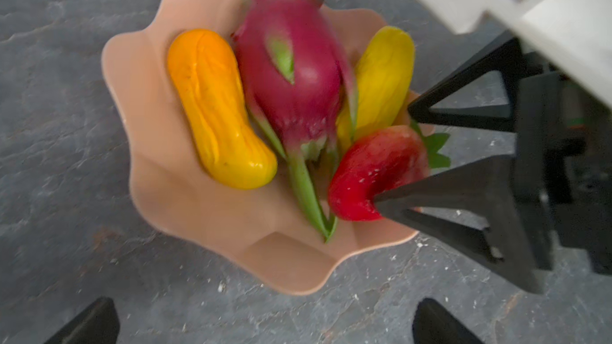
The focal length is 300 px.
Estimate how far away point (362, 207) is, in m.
0.203
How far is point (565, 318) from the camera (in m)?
0.297
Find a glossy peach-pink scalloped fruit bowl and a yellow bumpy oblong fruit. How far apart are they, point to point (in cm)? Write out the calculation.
Glossy peach-pink scalloped fruit bowl: at (253, 227), depth ~ 21.6 cm
Yellow bumpy oblong fruit: at (238, 160), depth ~ 20.7 cm
Difference across the image ~ 4.7 cm
Depth difference = 21.6 - 20.7 = 0.9 cm
Distance = sqrt(difference across the image**2 + depth difference**2) = sqrt(4.7**2 + 0.9**2) = 4.8 cm
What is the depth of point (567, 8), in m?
0.104
